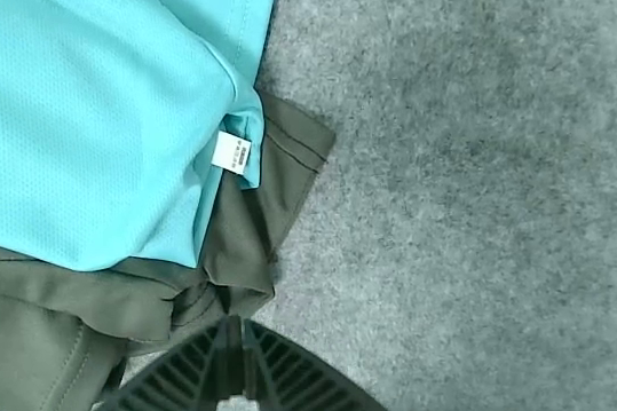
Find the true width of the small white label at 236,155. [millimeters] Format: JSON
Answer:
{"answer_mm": 13}
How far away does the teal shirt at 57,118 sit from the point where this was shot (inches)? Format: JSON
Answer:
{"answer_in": 6.6}
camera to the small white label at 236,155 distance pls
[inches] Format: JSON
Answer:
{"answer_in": 7.6}
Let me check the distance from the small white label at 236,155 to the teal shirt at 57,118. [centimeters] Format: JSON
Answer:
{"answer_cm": 6.2}
